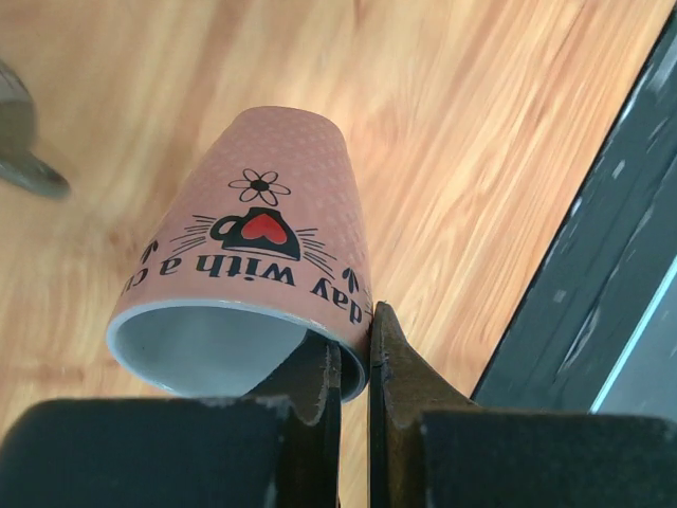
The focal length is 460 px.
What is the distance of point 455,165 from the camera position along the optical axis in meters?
0.306

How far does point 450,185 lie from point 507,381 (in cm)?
17.1

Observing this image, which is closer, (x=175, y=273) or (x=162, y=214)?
(x=175, y=273)

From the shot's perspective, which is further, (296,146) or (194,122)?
(194,122)

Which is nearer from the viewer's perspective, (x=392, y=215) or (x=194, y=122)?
(x=194, y=122)

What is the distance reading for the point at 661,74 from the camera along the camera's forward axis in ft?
1.063

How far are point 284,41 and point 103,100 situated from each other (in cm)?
10.3

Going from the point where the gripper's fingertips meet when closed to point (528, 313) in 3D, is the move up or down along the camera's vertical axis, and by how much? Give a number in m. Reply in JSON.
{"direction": "down", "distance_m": 0.028}

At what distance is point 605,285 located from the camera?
0.359 meters

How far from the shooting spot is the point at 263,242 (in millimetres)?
113

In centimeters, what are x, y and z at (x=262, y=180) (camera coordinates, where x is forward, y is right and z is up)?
(12.8, -2.1, 2.0)

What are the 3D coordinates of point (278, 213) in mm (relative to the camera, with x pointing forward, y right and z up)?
(120, -15, 11)

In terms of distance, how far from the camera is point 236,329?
0.535ft

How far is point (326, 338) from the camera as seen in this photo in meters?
0.108

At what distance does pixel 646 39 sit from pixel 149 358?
0.378m

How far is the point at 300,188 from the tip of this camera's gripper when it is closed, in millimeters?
45

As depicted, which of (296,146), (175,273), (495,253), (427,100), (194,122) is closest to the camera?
(175,273)

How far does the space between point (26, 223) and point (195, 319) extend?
0.530 feet

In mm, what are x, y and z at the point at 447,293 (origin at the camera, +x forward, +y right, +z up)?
(332, 80, -29)

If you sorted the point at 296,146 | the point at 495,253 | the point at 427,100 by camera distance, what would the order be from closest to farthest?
1. the point at 296,146
2. the point at 427,100
3. the point at 495,253

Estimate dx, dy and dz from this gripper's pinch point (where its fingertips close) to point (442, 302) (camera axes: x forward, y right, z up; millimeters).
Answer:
(184, 70, -17)

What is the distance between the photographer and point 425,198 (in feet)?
1.009

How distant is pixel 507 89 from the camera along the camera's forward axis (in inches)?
11.86

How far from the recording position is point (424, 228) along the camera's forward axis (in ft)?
1.028

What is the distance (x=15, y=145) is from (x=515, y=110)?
290mm

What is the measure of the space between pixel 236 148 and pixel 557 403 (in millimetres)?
361

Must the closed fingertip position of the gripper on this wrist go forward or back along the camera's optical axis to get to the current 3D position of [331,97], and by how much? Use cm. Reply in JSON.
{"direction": "forward", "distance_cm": 12.7}
